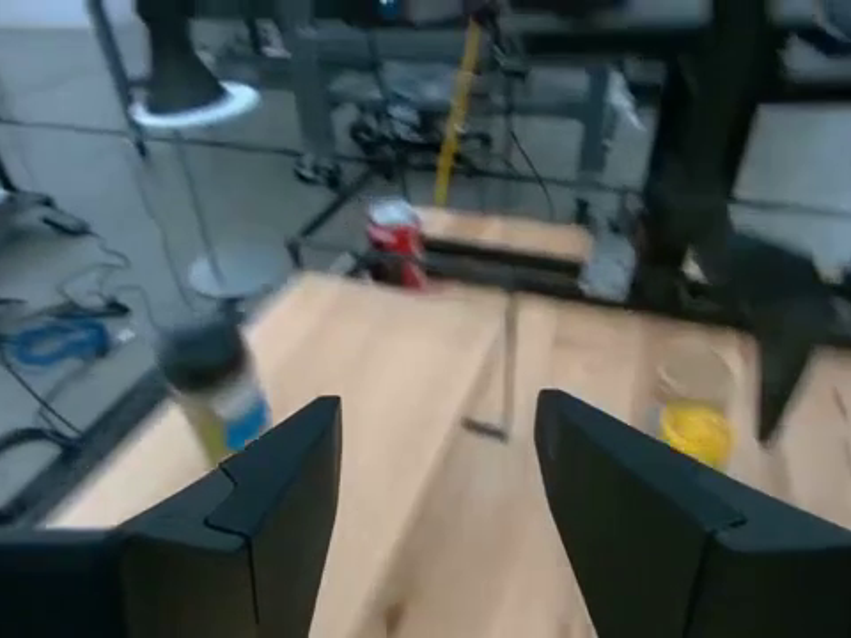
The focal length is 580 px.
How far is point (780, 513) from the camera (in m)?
0.061
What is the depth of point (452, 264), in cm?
75.4
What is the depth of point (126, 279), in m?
2.276
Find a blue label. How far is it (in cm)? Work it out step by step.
Position in the image: (250, 419)
Edge pixels: (227, 438), (268, 414)
Size in the image = √((268 - 227)² + (438 - 414)²) = 48 px
True size ≈ 2.6 cm
Depth = focal length × true size / size in the image = 580 × 2.6 / 48 = 31.4 cm
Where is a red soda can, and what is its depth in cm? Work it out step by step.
Position in the image: (392, 215)
Edge pixels: (372, 246), (421, 242)
Size in the image = √((421 - 372)² + (246 - 242)²) = 49 px
True size ≈ 5.7 cm
Depth = focal length × true size / size in the image = 580 × 5.7 / 49 = 67.5 cm
